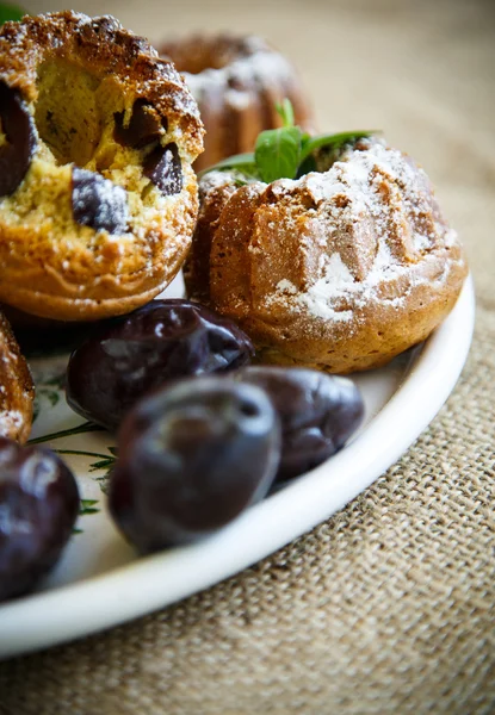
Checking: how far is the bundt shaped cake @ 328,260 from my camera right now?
Roughly 28.5 centimeters.
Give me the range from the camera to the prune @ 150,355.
I'd say 26.6 centimeters.
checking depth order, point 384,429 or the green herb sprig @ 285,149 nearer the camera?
Should be point 384,429.
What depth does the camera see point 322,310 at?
28.2 centimeters from the camera.
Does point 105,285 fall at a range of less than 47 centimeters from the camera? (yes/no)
Yes
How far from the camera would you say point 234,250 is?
Point 234,250 sits about 29.3 centimeters away.
